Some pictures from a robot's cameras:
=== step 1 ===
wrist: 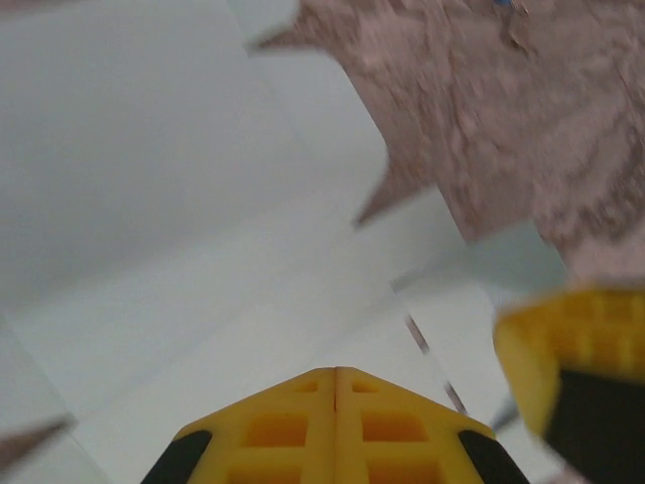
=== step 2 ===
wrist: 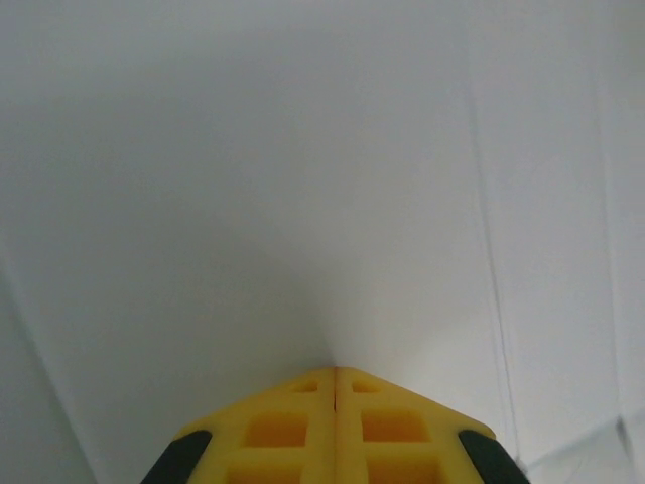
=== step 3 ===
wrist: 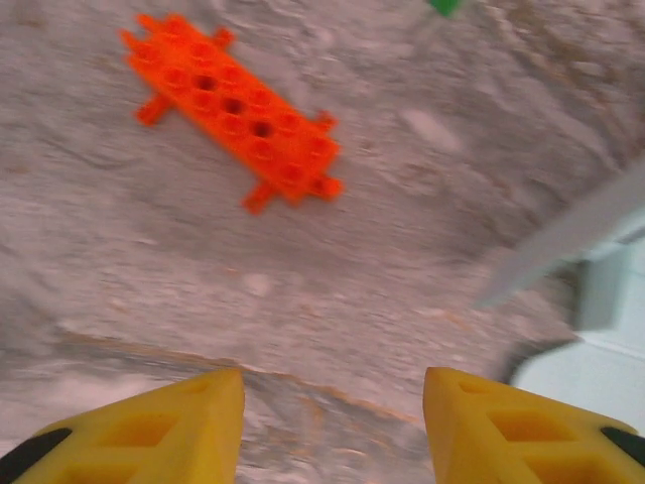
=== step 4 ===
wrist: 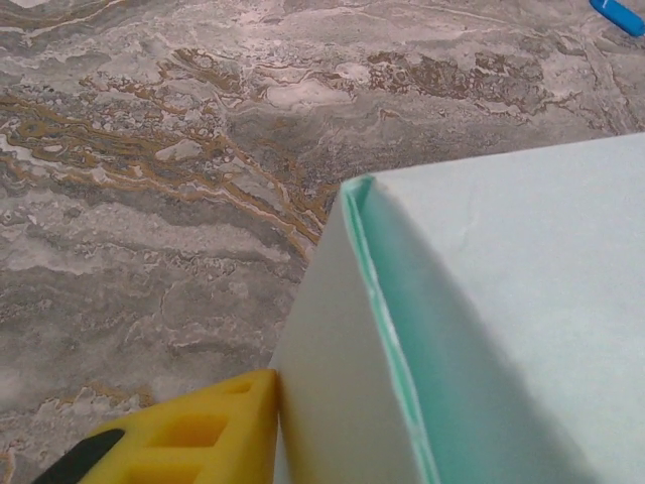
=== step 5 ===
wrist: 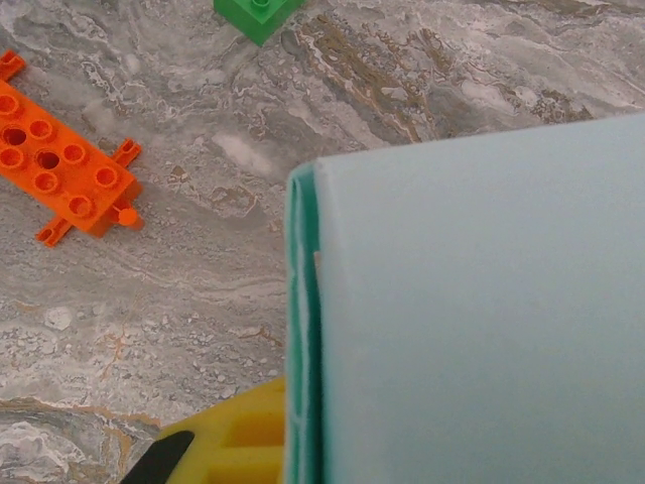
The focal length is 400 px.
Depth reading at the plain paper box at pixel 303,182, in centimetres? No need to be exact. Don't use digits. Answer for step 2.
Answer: Nine centimetres.
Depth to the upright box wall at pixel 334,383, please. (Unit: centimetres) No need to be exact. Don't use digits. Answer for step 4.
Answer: Seven centimetres.
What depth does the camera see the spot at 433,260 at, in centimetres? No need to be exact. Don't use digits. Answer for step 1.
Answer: Twenty-two centimetres.
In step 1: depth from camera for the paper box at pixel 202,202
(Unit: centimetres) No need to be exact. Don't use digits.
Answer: Eighteen centimetres.
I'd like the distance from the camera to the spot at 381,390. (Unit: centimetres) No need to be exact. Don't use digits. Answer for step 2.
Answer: Eight centimetres.
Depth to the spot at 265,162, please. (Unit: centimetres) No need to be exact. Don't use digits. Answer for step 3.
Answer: Seventeen centimetres.
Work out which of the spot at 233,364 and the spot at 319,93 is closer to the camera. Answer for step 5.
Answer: The spot at 233,364.
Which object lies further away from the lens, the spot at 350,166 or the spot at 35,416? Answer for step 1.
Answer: The spot at 350,166.
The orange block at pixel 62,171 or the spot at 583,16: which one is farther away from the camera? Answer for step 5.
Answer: The spot at 583,16.
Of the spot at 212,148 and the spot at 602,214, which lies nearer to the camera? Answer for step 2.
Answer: The spot at 212,148.
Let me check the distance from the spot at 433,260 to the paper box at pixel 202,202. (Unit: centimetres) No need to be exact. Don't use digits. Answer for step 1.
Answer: Thirteen centimetres.
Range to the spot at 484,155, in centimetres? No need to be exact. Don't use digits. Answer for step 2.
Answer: Ten centimetres.
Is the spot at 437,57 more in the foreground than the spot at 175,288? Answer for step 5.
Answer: No.
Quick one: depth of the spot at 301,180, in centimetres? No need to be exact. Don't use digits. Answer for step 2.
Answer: Nine centimetres.
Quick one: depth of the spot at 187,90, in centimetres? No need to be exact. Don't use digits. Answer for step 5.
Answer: Twenty centimetres.
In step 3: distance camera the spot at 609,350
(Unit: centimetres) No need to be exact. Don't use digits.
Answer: Nineteen centimetres.
